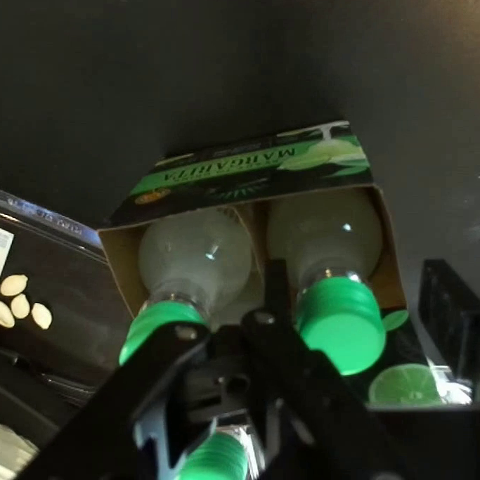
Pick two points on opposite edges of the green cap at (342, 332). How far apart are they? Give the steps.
Actual span ≈ 2.9 cm
Endpoints: (328, 278), (353, 373)
Apparent span = √((353 - 328)² + (373 - 278)²) = 98 px
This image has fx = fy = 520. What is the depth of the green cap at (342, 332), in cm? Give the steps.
Distance from the camera = focal length · actual span / apparent span = 520 · 2.9 / 98 = 15.4 cm
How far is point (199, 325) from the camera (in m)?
0.121
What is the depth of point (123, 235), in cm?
20.0
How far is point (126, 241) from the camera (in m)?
0.203
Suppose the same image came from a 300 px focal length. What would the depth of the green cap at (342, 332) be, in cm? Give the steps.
Distance from the camera = focal length · actual span / apparent span = 300 · 2.9 / 98 = 8.9 cm
